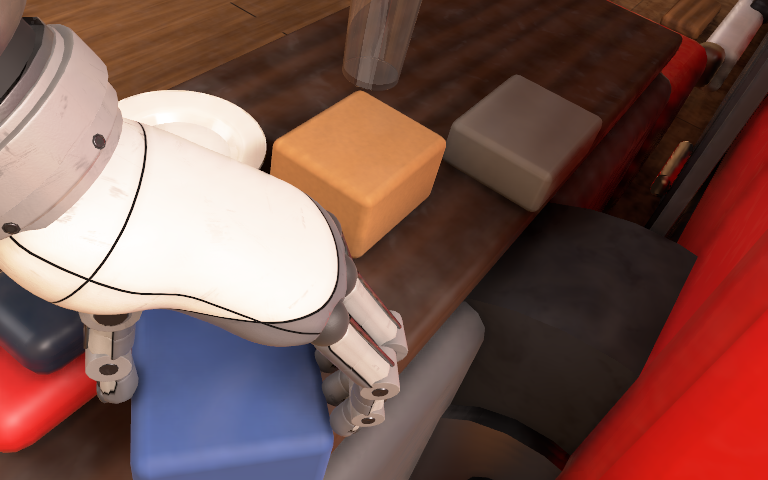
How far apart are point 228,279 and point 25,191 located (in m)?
0.062

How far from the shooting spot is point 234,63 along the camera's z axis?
0.701m

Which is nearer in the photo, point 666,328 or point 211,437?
point 211,437

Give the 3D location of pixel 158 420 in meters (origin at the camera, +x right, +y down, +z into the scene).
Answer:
(-0.098, 0.078, 0.285)

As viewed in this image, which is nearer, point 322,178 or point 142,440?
point 142,440

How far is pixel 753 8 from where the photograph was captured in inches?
79.48

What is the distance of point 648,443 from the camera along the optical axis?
48.5 centimetres

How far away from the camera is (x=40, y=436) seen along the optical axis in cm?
37.9

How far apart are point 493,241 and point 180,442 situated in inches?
14.53

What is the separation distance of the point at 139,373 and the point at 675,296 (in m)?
0.470

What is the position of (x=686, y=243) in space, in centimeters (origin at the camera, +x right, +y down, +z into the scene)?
(37.8, 0.4, 82.1)

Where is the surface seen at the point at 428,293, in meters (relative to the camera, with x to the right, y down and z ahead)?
(0.036, 0.043, 0.530)

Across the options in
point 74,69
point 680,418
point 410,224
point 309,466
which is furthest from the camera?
point 410,224

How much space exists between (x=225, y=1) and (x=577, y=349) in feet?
8.210

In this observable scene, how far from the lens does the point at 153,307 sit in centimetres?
19.3

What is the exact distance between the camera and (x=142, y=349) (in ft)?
1.011

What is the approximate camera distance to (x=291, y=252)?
0.216m

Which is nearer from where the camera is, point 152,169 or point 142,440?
point 152,169

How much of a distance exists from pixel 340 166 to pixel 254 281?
314 millimetres

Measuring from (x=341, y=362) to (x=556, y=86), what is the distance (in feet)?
2.129

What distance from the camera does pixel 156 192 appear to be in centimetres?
18.8

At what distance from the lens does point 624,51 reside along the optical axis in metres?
0.906

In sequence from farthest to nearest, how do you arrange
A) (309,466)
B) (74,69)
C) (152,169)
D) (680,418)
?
(680,418), (309,466), (152,169), (74,69)
